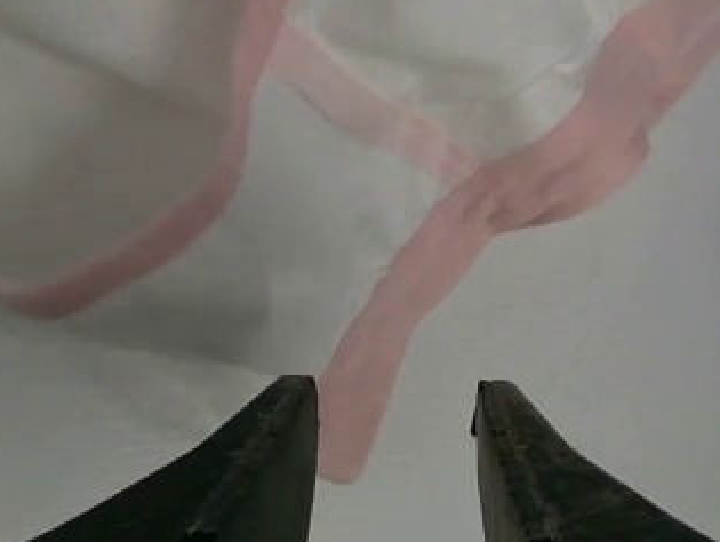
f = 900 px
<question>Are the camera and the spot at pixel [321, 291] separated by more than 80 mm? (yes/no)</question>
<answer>Yes.</answer>
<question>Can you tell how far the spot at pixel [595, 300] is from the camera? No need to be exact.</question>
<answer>24 cm.</answer>
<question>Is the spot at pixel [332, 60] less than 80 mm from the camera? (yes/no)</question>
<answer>No.</answer>
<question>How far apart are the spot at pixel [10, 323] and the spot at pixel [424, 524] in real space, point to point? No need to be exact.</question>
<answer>13 cm.</answer>
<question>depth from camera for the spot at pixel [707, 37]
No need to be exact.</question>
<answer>22 cm.</answer>
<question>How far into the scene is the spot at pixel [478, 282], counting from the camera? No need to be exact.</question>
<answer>22 cm.</answer>
